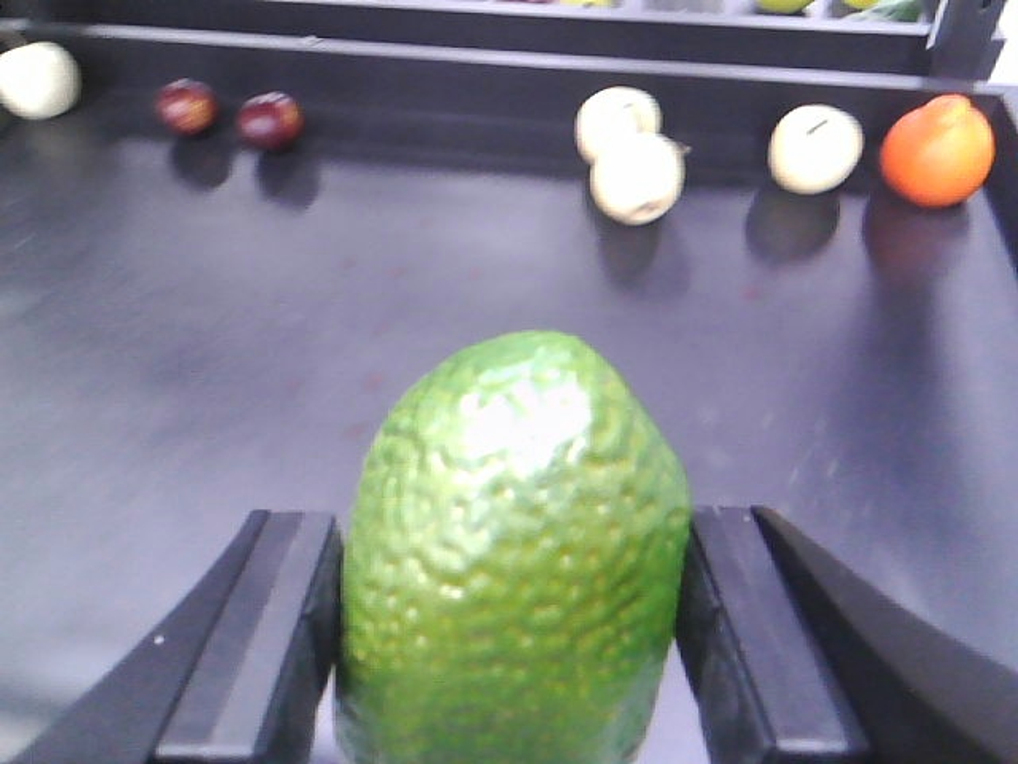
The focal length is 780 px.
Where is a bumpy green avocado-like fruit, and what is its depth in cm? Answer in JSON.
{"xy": [517, 537], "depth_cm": 9.9}
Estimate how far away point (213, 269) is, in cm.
73.5
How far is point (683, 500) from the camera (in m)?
0.12
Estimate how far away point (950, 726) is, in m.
0.07
